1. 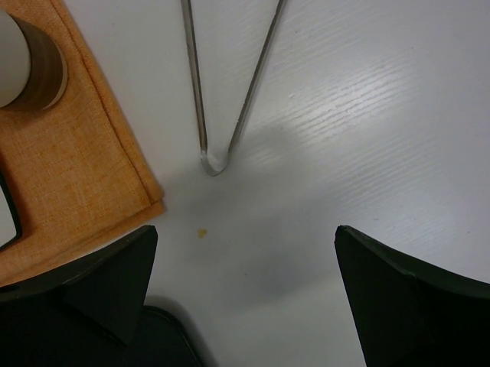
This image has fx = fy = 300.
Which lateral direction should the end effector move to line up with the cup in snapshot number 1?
left
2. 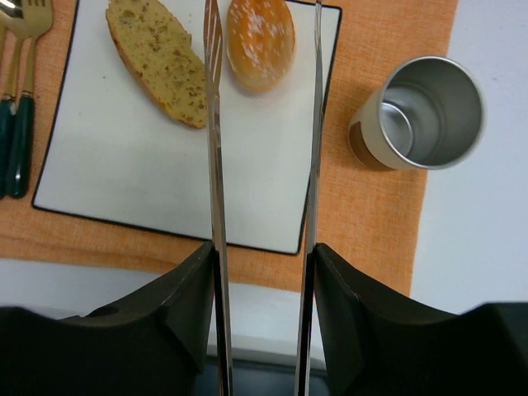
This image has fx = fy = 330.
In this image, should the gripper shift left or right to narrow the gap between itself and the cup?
right
